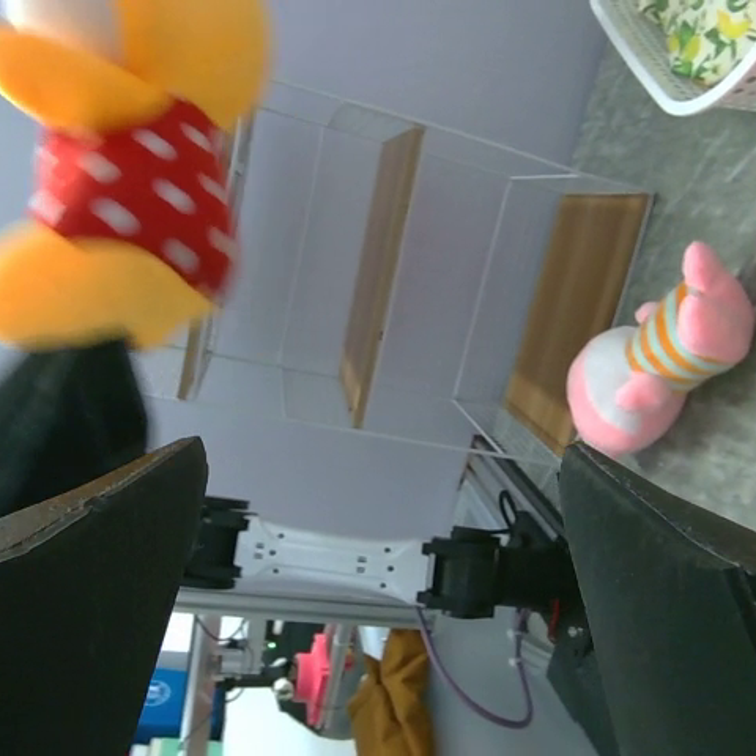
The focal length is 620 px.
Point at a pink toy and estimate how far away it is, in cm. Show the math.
Position in the image: (632, 377)
Edge pixels: (579, 433), (737, 282)
Apparent size = sqrt((737 - 579)^2 + (433 - 282)^2) = 219 px
Actual size ≈ 17.0 cm
Depth = focal length * actual size / apparent size = 620 * 17.0 / 219 = 48.1 cm
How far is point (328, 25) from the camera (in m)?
0.736
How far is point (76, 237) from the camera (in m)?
0.200
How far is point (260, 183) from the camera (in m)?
0.731
